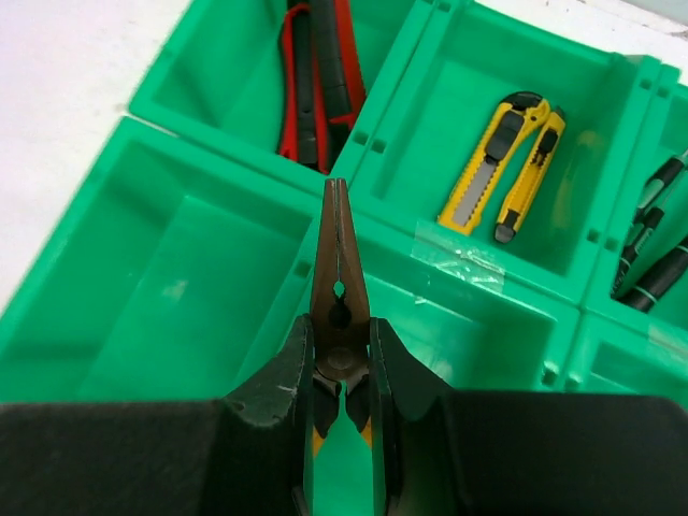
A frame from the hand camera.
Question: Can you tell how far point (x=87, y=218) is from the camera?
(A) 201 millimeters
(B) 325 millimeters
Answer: A

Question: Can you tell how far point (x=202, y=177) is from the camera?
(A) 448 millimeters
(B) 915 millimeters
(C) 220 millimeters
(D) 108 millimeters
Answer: C

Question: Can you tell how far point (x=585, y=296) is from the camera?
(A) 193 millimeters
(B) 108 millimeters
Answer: A

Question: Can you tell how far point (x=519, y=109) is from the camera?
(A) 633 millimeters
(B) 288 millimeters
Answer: B

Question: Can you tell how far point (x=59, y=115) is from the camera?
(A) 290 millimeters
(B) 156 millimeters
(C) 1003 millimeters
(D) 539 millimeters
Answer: A

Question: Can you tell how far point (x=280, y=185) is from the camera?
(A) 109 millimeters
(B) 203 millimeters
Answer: B

